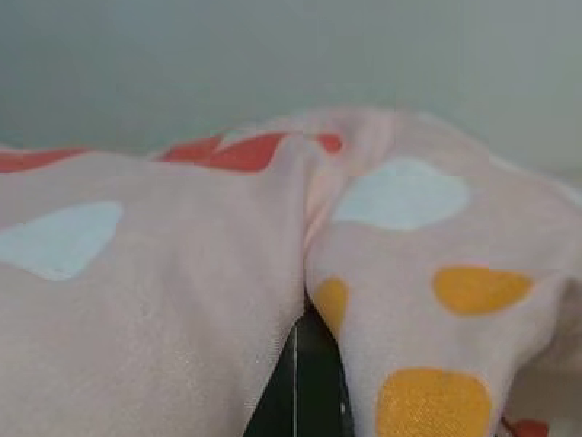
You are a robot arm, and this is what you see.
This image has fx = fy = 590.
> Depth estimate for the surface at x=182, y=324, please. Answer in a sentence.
Looking through the camera, the surface at x=182, y=324 is about 9.3 cm away.
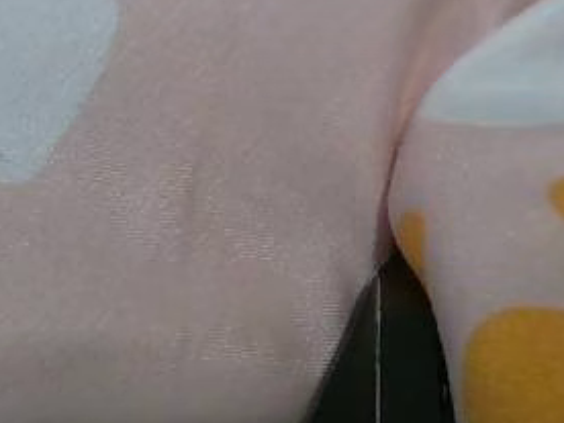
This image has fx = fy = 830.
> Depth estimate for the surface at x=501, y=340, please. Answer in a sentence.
Looking through the camera, the surface at x=501, y=340 is about 6.8 cm away.
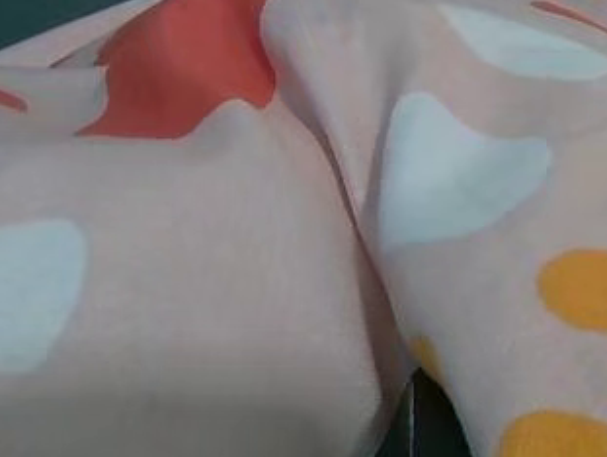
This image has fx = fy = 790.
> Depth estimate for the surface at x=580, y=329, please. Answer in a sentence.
Looking through the camera, the surface at x=580, y=329 is about 7.9 cm away.
